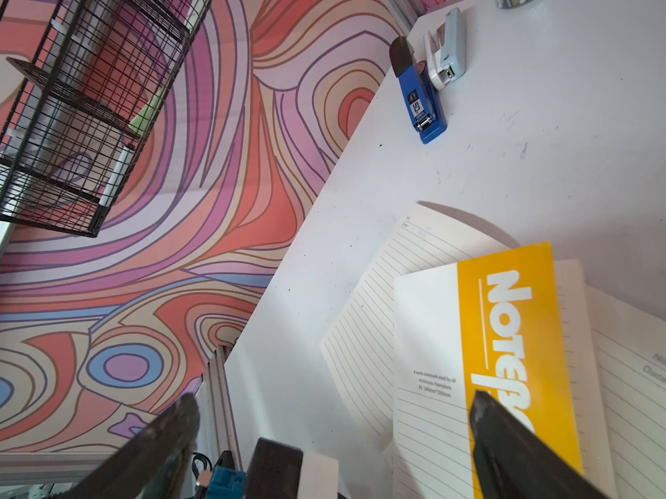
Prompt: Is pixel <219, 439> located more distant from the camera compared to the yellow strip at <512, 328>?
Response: Yes.

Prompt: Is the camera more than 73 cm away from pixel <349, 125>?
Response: No.

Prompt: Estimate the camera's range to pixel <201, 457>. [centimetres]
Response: About 47.7 cm.

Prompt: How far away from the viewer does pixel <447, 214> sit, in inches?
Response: About 11.7 in.

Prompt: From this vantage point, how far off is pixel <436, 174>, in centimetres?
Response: About 33.0 cm.

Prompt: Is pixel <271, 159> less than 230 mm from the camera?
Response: No.

